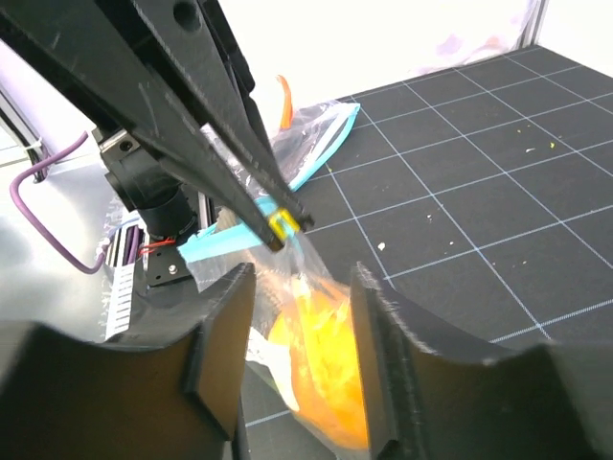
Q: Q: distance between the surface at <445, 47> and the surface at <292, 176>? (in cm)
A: My estimate is 43.0cm.
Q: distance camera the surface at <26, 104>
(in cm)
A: 63.9cm.
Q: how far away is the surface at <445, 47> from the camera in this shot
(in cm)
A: Roughly 71.5cm.
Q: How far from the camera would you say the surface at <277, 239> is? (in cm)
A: The depth is 14.0cm.
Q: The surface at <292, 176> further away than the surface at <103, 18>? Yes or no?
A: Yes
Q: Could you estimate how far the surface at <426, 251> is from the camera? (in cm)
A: Its depth is about 43.4cm.
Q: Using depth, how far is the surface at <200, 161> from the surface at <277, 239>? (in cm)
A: It comes to 3.9cm.
